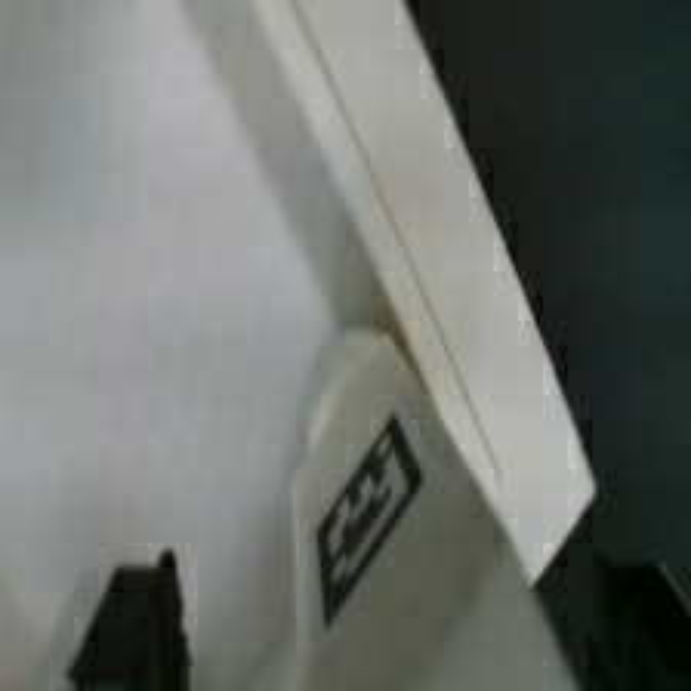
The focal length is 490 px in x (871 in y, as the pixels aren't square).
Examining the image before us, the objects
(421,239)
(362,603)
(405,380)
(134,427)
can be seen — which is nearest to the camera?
(362,603)

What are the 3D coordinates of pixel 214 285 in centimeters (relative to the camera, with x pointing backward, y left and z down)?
(-14.7, 4.1, -0.9)

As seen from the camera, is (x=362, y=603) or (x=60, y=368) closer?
(x=362, y=603)

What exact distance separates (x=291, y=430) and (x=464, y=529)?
0.094 meters

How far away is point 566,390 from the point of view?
0.539ft

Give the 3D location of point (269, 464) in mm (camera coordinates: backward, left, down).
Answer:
(-154, 26, 22)

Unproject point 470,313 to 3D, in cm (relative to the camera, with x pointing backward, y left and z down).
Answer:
(-12.8, -3.2, -0.4)

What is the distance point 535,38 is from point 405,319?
0.230ft

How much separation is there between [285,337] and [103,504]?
0.063m

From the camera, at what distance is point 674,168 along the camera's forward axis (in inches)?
6.31

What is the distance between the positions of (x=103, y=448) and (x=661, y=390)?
0.183 meters

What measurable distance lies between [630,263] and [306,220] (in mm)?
107

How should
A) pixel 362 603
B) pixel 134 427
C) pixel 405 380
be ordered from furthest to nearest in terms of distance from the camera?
pixel 134 427 > pixel 405 380 > pixel 362 603

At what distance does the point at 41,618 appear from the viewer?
15.2 cm

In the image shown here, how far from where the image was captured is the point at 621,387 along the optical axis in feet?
0.545

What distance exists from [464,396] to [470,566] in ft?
0.233

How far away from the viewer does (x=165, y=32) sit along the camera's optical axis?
0.454 ft

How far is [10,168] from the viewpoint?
13.8 centimetres

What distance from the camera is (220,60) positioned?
0.141m

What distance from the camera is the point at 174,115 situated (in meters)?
0.141

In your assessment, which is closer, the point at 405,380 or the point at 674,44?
the point at 405,380

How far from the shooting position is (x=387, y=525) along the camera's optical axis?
0.078m

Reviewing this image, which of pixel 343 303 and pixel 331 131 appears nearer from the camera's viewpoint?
pixel 331 131
